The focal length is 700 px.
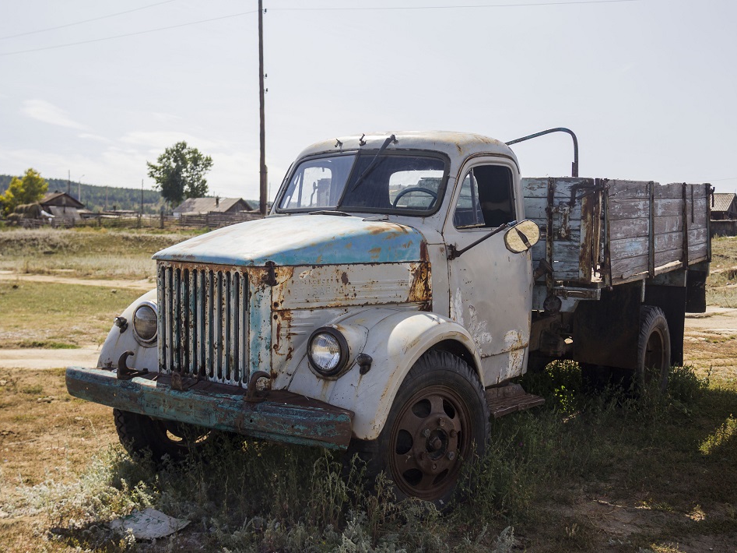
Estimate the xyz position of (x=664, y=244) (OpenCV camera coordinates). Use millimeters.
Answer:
(2797, -298, 6610)

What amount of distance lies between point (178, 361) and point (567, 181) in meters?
3.20

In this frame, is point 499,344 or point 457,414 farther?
point 499,344

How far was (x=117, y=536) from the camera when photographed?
12.4 feet

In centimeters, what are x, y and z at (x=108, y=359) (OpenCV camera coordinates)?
(-169, 54, 453)

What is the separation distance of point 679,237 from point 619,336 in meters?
1.56

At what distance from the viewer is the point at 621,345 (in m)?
6.23

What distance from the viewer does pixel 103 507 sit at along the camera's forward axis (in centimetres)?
405

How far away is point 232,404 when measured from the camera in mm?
3515

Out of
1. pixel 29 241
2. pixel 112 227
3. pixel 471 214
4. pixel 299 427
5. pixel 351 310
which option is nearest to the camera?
pixel 299 427

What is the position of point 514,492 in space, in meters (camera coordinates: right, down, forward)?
(0.85, 1.26, 4.06)

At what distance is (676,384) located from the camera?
6.68 meters

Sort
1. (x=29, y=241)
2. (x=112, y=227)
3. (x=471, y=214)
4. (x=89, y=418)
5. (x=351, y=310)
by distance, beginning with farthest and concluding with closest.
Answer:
(x=112, y=227), (x=29, y=241), (x=89, y=418), (x=471, y=214), (x=351, y=310)

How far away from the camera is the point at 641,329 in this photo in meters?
6.26

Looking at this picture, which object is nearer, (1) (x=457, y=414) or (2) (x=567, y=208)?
(1) (x=457, y=414)

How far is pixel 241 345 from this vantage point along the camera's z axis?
3.74 metres

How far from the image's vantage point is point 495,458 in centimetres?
417

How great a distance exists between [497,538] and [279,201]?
2972 millimetres

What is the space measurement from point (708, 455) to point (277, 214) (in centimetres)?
371

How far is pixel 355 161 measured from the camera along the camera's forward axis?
4957 mm

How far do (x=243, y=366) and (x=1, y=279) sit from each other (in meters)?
20.1

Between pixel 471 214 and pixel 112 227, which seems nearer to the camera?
pixel 471 214

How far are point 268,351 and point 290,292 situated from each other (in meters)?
0.33
